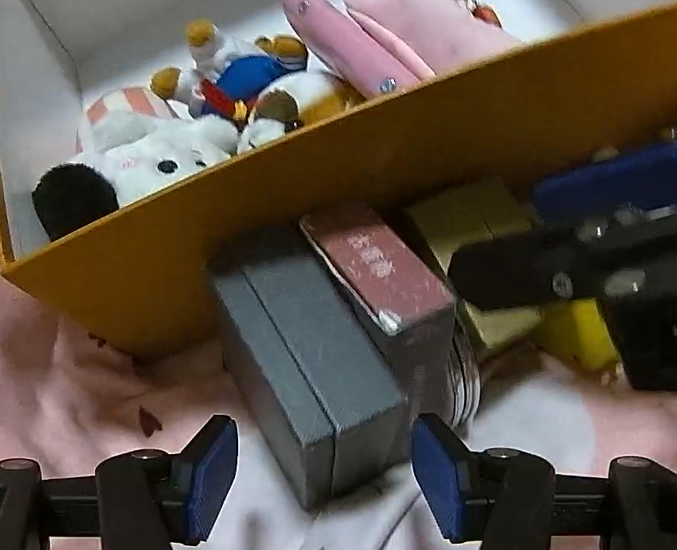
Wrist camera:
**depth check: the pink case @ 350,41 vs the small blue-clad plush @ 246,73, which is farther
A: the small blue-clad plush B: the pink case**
A: the small blue-clad plush

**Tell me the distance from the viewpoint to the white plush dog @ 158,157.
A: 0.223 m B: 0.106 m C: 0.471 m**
A: 0.223 m

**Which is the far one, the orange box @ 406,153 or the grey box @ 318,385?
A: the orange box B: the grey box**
A: the orange box

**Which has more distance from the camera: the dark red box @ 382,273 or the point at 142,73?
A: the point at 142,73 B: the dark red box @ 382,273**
A: the point at 142,73

